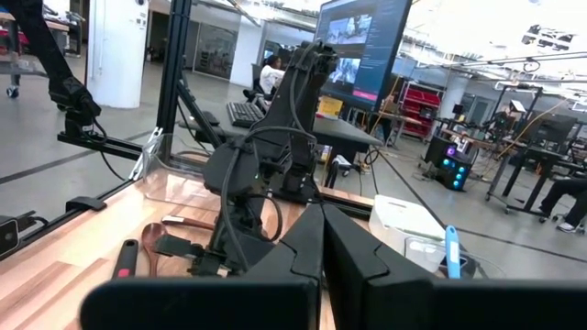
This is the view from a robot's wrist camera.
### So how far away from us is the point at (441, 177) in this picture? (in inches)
Its depth is about 189.4 in.

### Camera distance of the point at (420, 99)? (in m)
Roughly 5.263 m from the viewpoint.

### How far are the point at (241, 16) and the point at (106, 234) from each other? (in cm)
517.9 cm

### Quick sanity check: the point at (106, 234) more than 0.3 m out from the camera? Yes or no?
yes

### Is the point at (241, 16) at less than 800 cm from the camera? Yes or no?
yes

